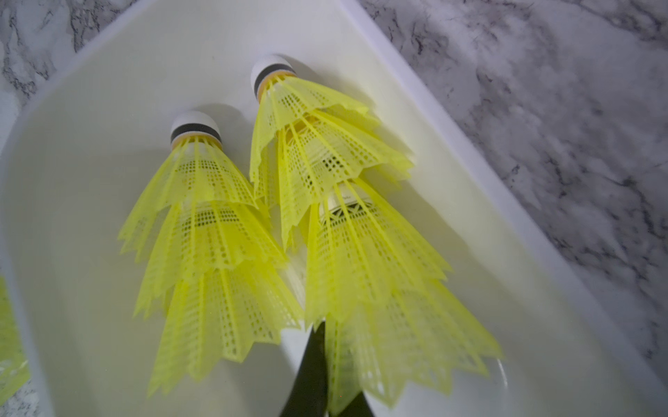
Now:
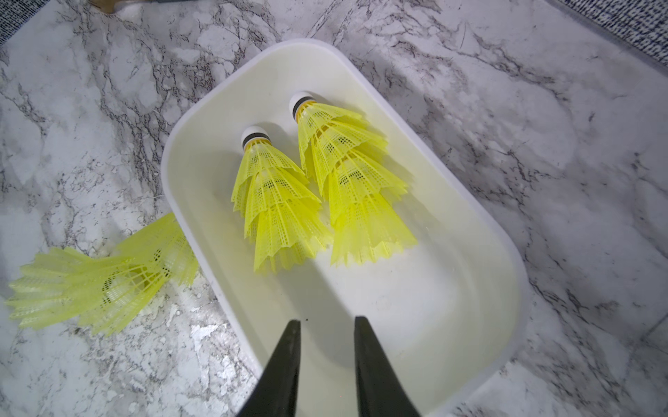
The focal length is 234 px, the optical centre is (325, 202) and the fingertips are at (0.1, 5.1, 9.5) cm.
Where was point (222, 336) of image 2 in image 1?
out of view
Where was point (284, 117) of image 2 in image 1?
[246, 97]
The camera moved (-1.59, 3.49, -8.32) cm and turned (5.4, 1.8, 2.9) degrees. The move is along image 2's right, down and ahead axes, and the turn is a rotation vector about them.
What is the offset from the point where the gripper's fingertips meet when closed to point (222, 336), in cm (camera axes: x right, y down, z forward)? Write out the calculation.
Match in image 1: out of view, so can't triangulate
Depth by eye ≈ 21.1 cm
Right of the camera ≈ -9.3 cm
Down from the camera ≈ 11.3 cm
From the fingertips = (right, down, depth) − fingertips = (-9.3, 11.3, 21.1) − (0.1, 5.1, 9.5) = (-9.4, 6.2, 11.6) cm
Would the fingertips close on that exact spot? no
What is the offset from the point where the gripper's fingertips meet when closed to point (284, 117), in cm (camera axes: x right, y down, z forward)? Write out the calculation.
Match in image 1: (246, 97)
Lens distortion: small
Without the rotation = (246, 97) rotated by (-5.4, -1.8, -2.9) degrees = (236, 126)
Disparity in x = 236 − 284 = -48 px
Pixels from centre = 236 − 325 = -89 px
Depth = (focal length × move right − pixels from centre × move ahead) / disparity = (234 × (-1.59) − (-89) × (-8.32)) / (-48) = (-372.06 − 740.48) / (-48) = -1112.54 / (-48) = 23.2 cm
Right of the camera ≈ -4.0 cm
Down from the camera ≈ -7.9 cm
From the fingertips = (right, down, depth) − fingertips = (-4.0, -7.9, 23.2) − (0.1, 5.1, 9.5) = (-4.1, -13.0, 13.7) cm
Would the fingertips close on that exact spot? no
